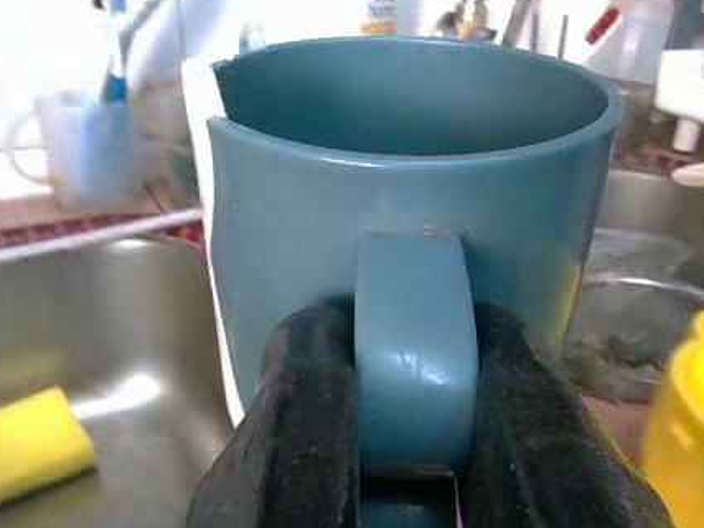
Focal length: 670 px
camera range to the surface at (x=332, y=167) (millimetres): 95
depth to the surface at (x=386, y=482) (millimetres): 85
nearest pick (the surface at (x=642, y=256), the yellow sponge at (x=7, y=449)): yellow sponge at (x=7, y=449)
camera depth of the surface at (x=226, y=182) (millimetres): 111
